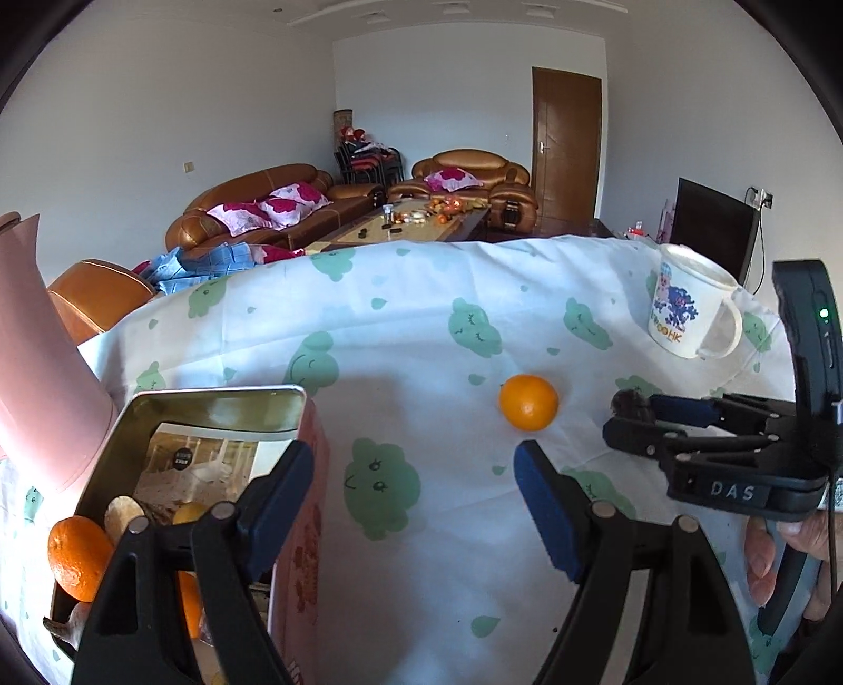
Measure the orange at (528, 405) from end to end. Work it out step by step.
Actual size ≈ 3.6 cm
Opposite edges: (528, 374), (528, 430)
Size in pixels = 430 - 374 = 56 px
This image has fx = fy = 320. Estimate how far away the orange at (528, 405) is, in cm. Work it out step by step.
Distance = focal length × actual size / size in pixels = 320 × 3.6 / 56 = 20.6 cm
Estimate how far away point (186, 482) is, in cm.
16.7
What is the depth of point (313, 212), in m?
2.495
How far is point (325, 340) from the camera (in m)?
0.267
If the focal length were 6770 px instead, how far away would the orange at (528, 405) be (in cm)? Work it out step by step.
Distance = focal length × actual size / size in pixels = 6770 × 3.6 / 56 = 435.2 cm
